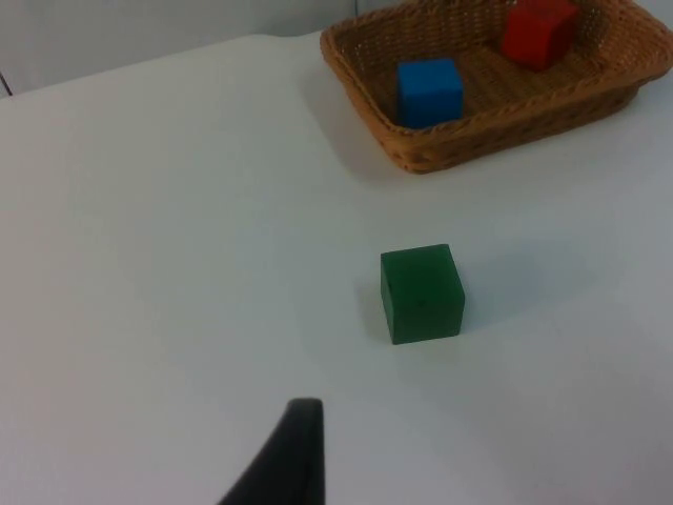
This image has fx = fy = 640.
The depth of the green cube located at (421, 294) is 43.1 cm.
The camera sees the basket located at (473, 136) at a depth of 52.4 cm.
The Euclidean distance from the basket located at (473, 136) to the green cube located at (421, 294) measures 16.4 cm.
